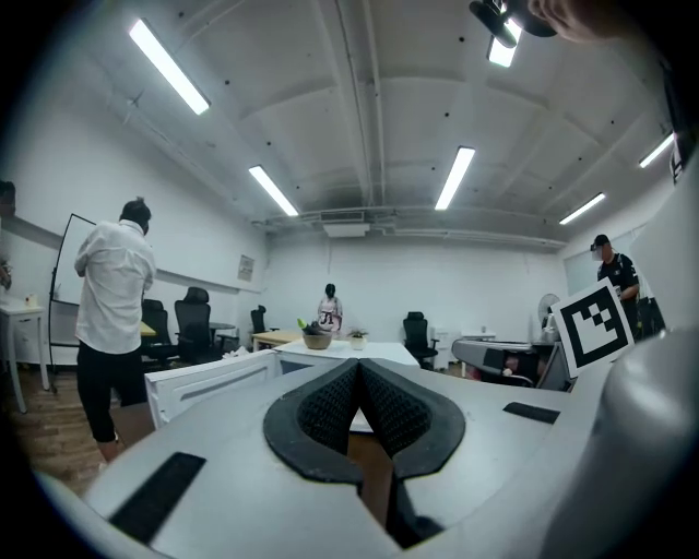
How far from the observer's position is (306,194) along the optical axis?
3349mm

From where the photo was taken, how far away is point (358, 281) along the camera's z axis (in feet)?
12.486

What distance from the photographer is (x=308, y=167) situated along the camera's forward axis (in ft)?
8.529

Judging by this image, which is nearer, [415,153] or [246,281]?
[415,153]

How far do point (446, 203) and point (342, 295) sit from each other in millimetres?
2799

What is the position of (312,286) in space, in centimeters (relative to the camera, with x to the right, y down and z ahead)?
(-100.0, 21.4, 393.2)

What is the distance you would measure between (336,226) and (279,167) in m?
1.625

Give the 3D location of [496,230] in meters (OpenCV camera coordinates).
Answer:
(3.682, -1.218, 3.412)

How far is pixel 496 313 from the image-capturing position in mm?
3116

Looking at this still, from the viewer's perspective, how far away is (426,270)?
3.610 metres

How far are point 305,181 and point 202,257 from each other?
97.18 inches

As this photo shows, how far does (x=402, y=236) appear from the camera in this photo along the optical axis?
386.3 centimetres

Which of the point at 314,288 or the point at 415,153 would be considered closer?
the point at 415,153

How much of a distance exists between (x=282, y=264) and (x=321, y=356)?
416.7 centimetres

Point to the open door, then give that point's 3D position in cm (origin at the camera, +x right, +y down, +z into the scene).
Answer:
(213,382), at (-30.0, 22.5, 25.3)

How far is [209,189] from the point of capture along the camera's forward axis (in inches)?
93.11

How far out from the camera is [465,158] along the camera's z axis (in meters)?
1.489
